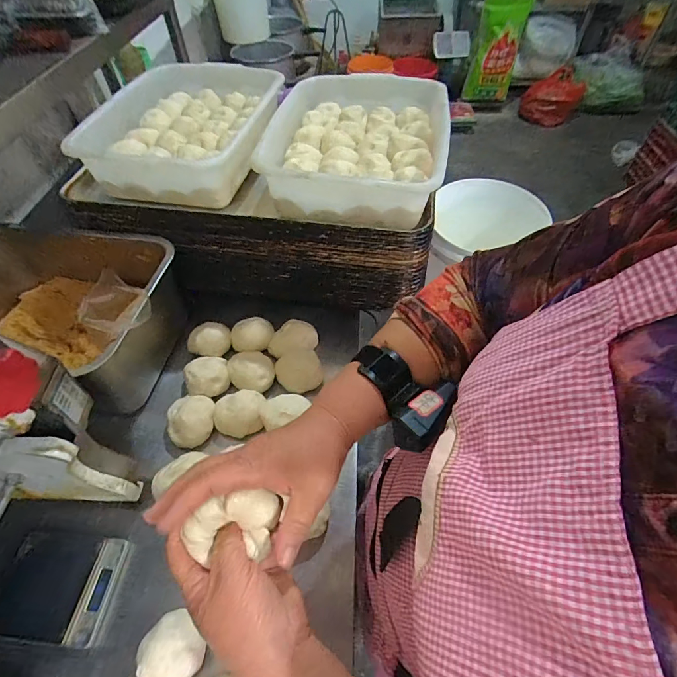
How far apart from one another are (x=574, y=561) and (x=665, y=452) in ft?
0.205

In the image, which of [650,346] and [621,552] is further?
[650,346]

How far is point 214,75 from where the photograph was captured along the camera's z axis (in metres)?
0.766

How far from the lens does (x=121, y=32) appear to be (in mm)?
1021

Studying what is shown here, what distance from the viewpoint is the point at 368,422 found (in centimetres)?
32.2

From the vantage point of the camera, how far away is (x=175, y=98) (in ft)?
2.497

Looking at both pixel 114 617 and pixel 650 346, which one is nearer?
pixel 650 346

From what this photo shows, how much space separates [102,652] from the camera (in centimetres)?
41.9

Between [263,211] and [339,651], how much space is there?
0.594m

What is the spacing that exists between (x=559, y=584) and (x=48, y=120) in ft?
4.307

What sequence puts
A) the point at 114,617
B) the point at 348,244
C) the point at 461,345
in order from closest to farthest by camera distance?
1. the point at 461,345
2. the point at 114,617
3. the point at 348,244

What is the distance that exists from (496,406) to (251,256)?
19.09 inches

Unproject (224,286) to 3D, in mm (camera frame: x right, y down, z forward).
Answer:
(-197, -90, 663)

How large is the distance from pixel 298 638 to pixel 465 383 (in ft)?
0.694

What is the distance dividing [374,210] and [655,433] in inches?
17.37

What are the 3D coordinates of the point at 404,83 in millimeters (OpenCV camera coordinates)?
(119, -463, 700)

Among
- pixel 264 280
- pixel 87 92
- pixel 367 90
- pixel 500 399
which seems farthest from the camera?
pixel 87 92

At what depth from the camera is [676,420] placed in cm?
16.4

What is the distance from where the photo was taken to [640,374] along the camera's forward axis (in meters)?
0.183

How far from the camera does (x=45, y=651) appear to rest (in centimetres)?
40.8

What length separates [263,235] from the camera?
59.3 centimetres

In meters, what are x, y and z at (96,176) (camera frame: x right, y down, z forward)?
(-0.383, -0.257, 0.612)
